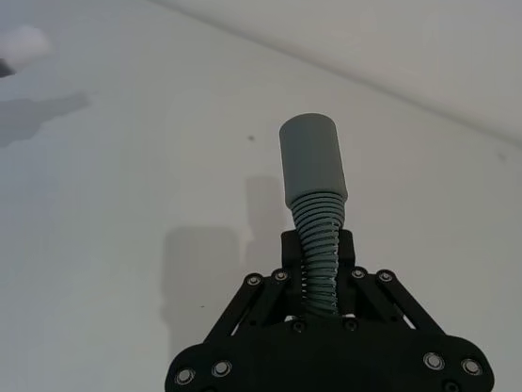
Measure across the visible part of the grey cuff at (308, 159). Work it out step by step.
Physical span ≈ 2.8 cm
Endpoints: (282, 163), (340, 155)
Apparent span = √((340 − 282)² + (163 − 155)²) = 59 px
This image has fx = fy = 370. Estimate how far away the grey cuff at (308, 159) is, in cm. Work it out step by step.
Depth = focal length × physical span ÷ apparent span = 370 × 2.8 ÷ 59 = 17.6 cm
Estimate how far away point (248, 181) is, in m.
0.272
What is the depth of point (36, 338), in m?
0.200
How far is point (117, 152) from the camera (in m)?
0.270
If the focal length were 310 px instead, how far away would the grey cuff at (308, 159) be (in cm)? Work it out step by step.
Depth = focal length × physical span ÷ apparent span = 310 × 2.8 ÷ 59 = 14.7 cm
